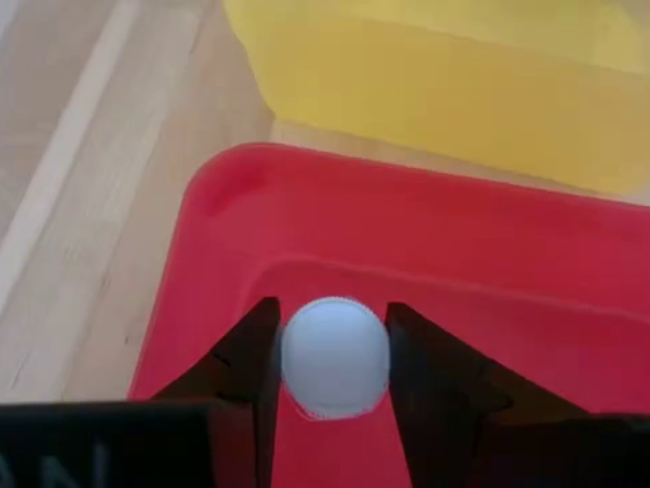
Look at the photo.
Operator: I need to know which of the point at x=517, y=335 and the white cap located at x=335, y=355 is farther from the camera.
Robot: point at x=517, y=335
